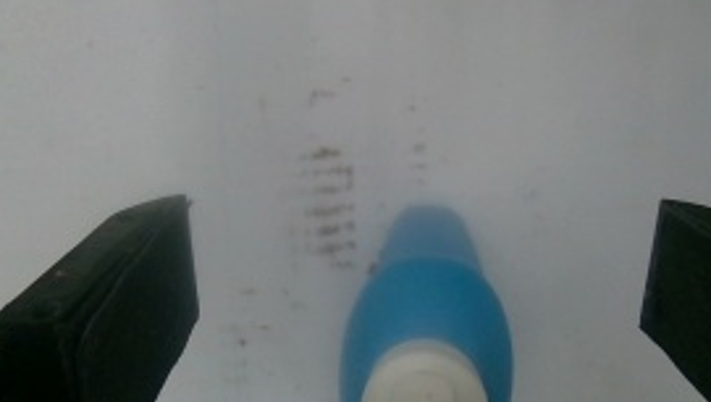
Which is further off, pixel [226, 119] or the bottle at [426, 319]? Pixel [226, 119], I'd say.
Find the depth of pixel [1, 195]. 36.3 cm, roughly.
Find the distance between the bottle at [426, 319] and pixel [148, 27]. Somewhere around 27.0 cm.
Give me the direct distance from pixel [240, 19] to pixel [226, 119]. Estimated: 5.9 cm.
